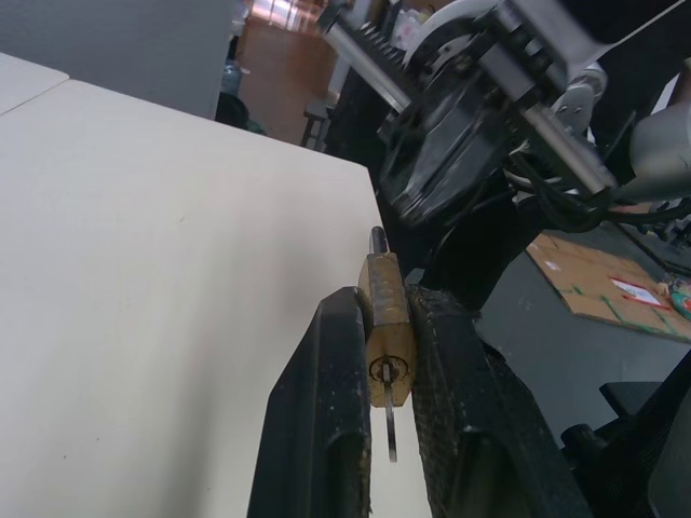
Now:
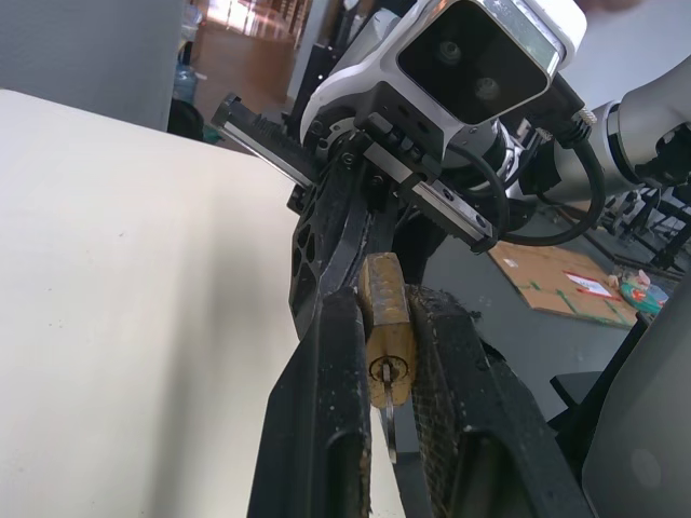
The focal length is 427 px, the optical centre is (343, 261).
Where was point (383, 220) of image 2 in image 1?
moved
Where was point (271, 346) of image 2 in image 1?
hidden
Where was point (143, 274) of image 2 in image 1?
[199, 258]
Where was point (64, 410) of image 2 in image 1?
[128, 385]
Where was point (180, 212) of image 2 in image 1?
[233, 199]
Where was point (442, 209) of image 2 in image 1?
moved
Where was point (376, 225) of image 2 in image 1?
moved
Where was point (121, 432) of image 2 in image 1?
[182, 410]
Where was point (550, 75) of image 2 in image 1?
moved
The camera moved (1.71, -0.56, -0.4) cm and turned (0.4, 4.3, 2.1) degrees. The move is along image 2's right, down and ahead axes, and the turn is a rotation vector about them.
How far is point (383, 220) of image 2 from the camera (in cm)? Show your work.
Match in image 1: it moved, so can't triangulate
Depth ≈ 14.4 cm
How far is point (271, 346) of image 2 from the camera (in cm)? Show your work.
Match in image 1: hidden, so can't triangulate
Depth ≈ 30.7 cm
